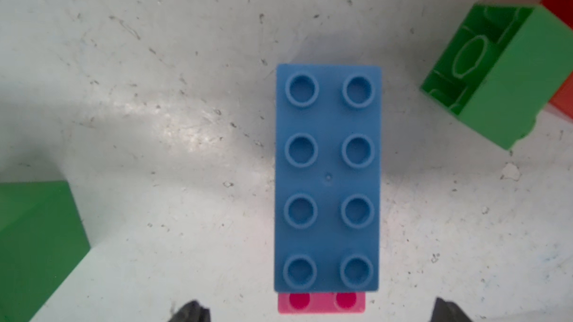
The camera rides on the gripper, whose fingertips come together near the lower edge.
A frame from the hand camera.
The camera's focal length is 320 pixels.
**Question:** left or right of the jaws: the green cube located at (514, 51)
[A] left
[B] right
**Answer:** B

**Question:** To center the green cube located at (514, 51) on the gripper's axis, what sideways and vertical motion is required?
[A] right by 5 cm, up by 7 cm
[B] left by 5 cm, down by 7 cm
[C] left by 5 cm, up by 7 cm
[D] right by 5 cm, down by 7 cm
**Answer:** A

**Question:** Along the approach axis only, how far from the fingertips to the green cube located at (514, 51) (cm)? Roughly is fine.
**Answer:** 2 cm

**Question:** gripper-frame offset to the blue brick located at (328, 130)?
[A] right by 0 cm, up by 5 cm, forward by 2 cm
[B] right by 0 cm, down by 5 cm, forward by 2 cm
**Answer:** A

